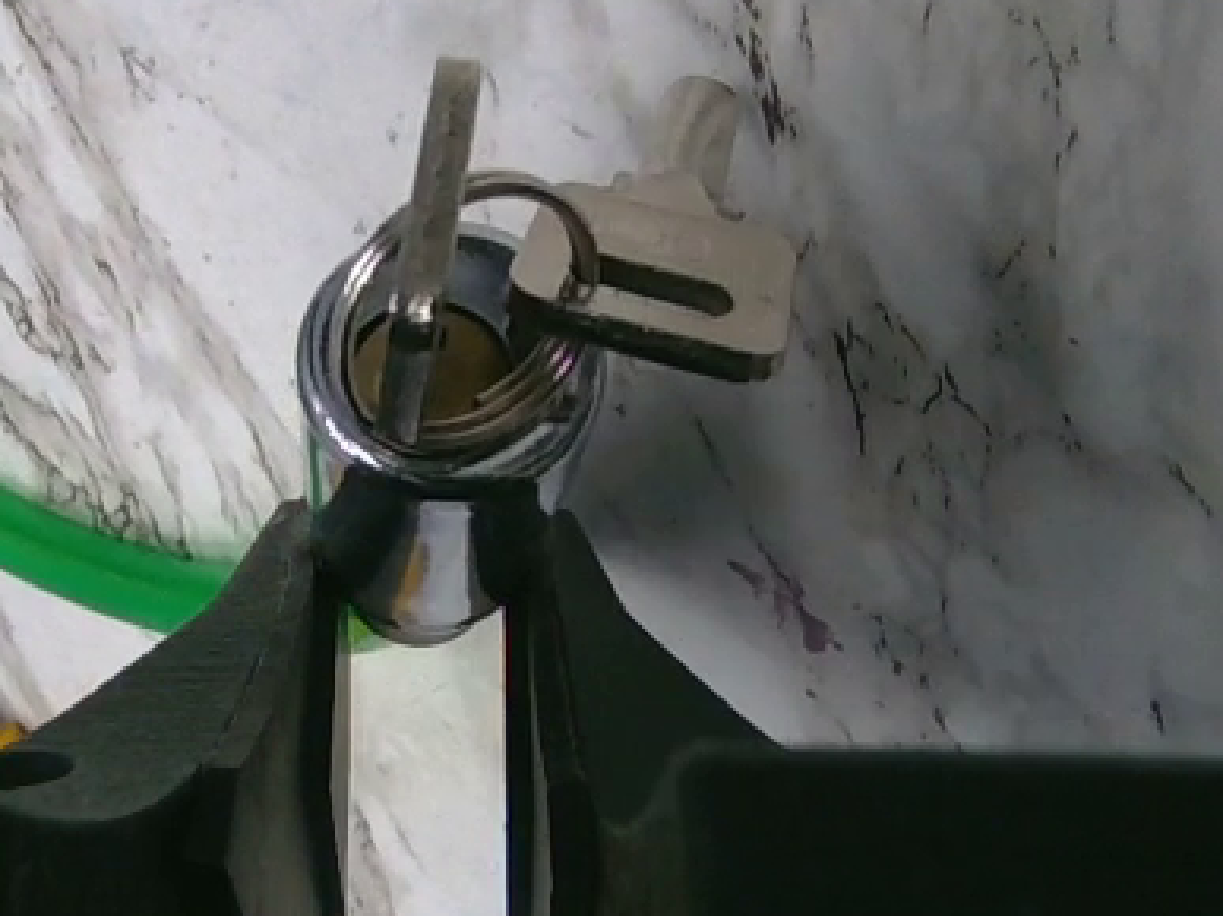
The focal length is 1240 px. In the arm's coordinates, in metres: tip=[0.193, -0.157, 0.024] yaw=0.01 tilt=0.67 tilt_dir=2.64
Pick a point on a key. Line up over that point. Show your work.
Key: at (693, 298)
Where the gripper would land: (496, 486)
Offset right in the image ≈ 0.036 m
Offset up in the image ≈ 0.050 m
Image right, in the arm's axes = (cos(yaw), sin(yaw)) = (cos(0.01), sin(0.01)) = (1.000, 0.010)
Image up, in the arm's axes = (-sin(yaw), cos(yaw)) = (-0.010, 1.000)
Move = offset right × image right + offset up × image up = 0.036 × (1.000, 0.010) + 0.050 × (-0.010, 1.000) = (0.035, 0.050) m
New position = tip + move = (0.193, -0.157) + (0.035, 0.050) = (0.228, -0.107) m
Length of the move = √(0.035² + 0.050²) = 0.061 m
Lined up to begin with (within 0.02 m)? 0.061 ≥ 0.02, so no
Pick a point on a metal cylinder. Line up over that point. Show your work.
Metal cylinder: at (428, 535)
Where the gripper would land: (496, 486)
Offset right in the image ≈ 0.017 m (measured in the arm's xy plane; from this camera angle, the point appears left of the landing spot)
Offset up in the image ≈ 0.024 m (measured in the arm's xy plane; from this camera angle, the point appears below the landing spot)
Image right, in the arm's axes = (cos(yaw), sin(yaw)) = (cos(0.01), sin(0.01)) = (1.000, 0.010)
Image up, in the arm's axes = (-sin(yaw), cos(yaw)) = (-0.010, 1.000)
Move = offset right × image right + offset up × image up = 0.017 × (1.000, 0.010) + 0.024 × (-0.010, 1.000) = (0.017, 0.024) m
New position = tip + move = (0.193, -0.157) + (0.017, 0.024) = (0.210, -0.133) m
Length of the move = √(0.017² + 0.024²) = 0.029 m
Lined up to begin with (within 0.02 m)? 0.029 ≥ 0.02, so no
